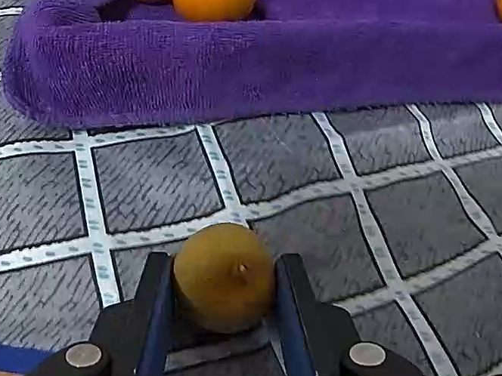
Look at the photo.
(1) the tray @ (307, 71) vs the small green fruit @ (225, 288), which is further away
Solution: the tray
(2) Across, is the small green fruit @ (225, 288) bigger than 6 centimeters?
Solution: no
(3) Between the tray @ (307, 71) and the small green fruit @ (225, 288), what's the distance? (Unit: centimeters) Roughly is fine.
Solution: 8 centimeters
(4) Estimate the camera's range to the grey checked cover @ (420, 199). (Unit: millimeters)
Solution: 149 millimeters
